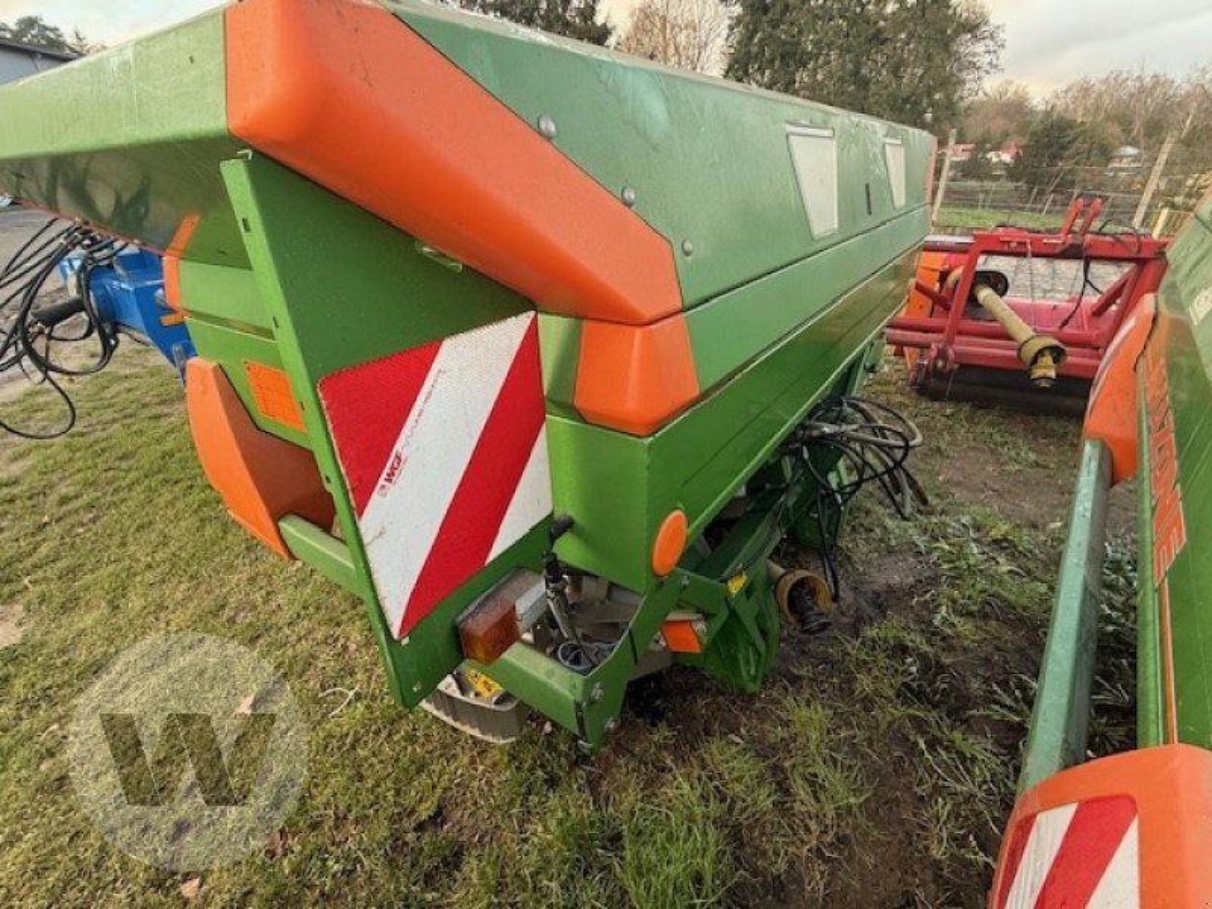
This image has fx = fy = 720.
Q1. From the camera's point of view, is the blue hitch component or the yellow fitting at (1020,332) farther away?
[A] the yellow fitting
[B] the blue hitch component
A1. [A]

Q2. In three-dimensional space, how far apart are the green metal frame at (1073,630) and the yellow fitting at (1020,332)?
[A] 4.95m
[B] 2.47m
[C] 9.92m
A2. [B]

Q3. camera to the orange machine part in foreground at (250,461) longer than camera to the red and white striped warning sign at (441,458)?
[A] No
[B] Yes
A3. [B]

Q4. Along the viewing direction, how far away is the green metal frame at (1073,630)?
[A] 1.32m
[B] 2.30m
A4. [A]

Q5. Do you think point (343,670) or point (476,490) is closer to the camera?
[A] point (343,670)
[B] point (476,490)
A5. [B]

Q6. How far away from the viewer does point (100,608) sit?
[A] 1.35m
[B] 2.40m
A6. [B]

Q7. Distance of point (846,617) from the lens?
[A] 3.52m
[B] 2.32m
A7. [B]

